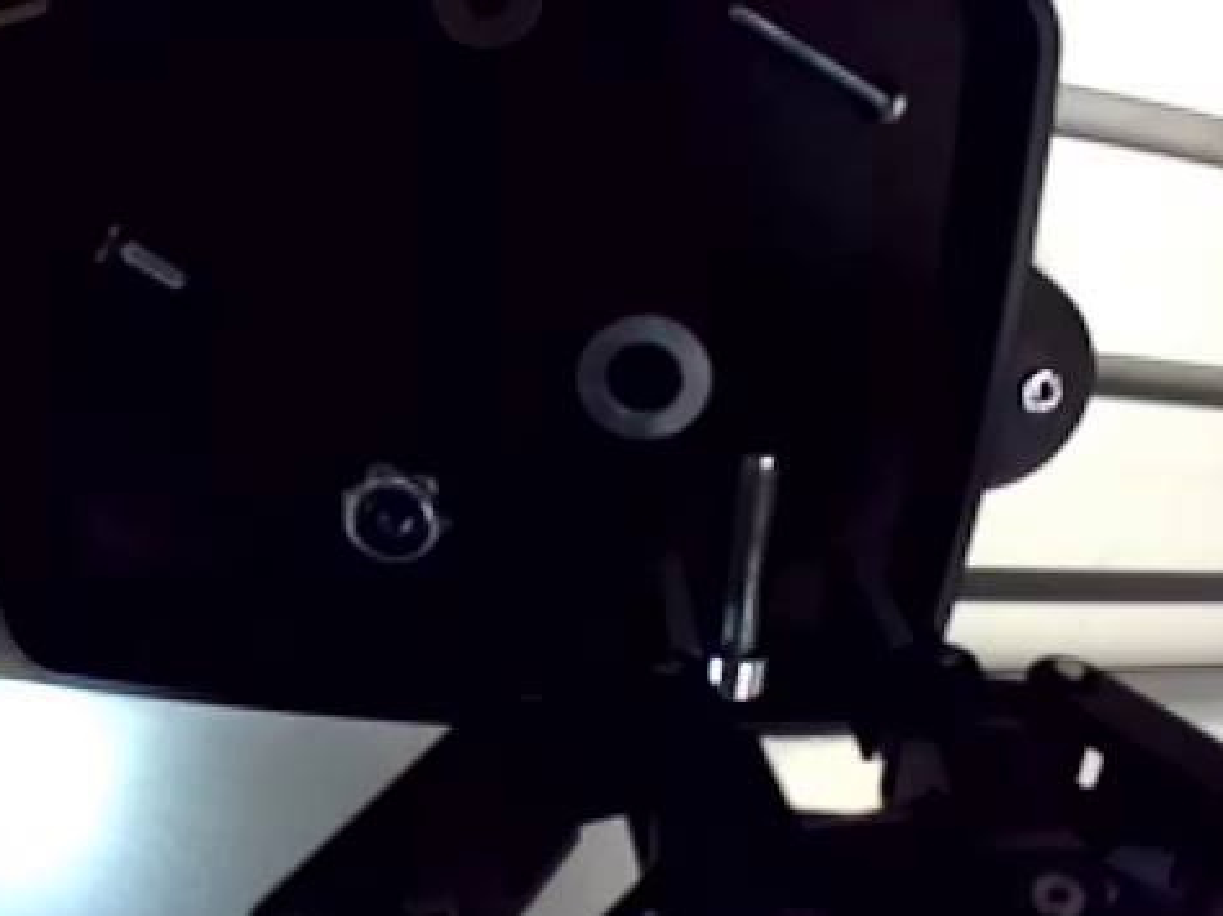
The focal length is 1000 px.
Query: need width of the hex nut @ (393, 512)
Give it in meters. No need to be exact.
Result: 0.02 m
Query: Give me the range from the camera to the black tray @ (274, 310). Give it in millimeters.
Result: 164 mm
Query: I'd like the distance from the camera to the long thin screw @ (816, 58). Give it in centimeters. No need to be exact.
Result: 14 cm
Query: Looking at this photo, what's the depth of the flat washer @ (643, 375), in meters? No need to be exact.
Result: 0.17 m
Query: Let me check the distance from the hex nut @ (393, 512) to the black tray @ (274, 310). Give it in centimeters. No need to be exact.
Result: 4 cm
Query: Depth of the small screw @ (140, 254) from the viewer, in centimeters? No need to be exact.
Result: 16 cm
